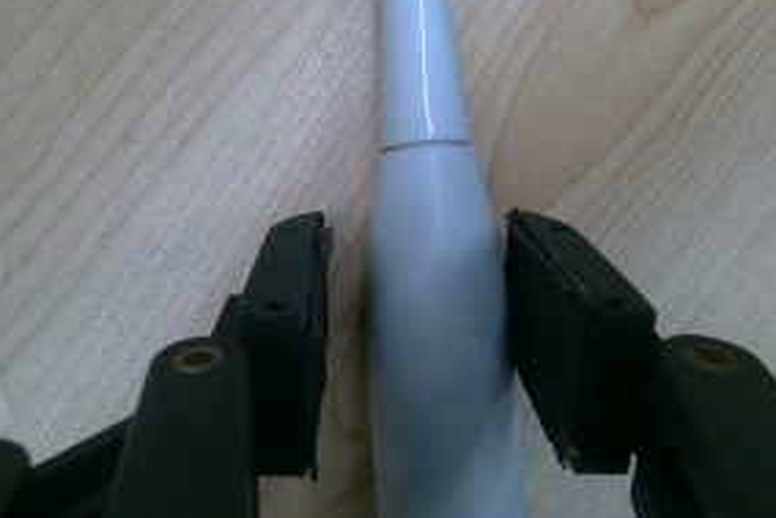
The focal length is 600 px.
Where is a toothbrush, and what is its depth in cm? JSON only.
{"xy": [437, 311], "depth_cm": 8.4}
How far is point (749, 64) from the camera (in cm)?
11.3
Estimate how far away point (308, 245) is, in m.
0.08
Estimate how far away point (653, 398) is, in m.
0.07
